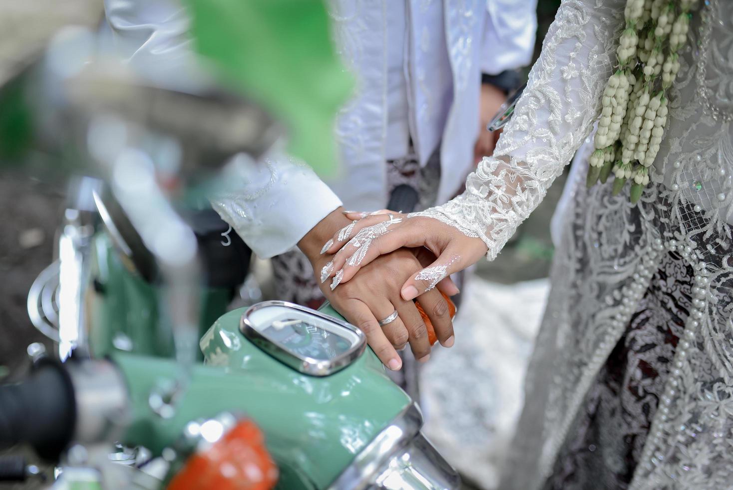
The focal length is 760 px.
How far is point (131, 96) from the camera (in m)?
0.499
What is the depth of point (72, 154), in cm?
50.2
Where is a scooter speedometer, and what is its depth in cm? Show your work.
Location: (303, 337)
Opposite edges: (241, 318), (360, 353)
Span in the image = √((360 − 241)² + (353 − 318)²) = 124 px
Real span ≈ 12.0 cm
Distance from the camera = focal length × real span ÷ span in the image = 760 × 12.0 ÷ 124 = 73.5 cm
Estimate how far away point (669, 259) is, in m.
1.055
